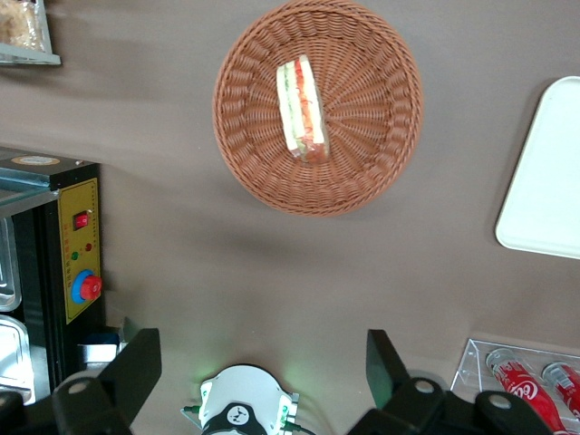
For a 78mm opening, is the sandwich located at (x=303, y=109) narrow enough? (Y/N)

Y

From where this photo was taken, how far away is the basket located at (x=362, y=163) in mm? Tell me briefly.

Somewhere near 549mm.

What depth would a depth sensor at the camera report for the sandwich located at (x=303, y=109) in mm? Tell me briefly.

Somewhere near 444mm.

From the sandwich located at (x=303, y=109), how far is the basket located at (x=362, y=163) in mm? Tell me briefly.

I get 152mm.

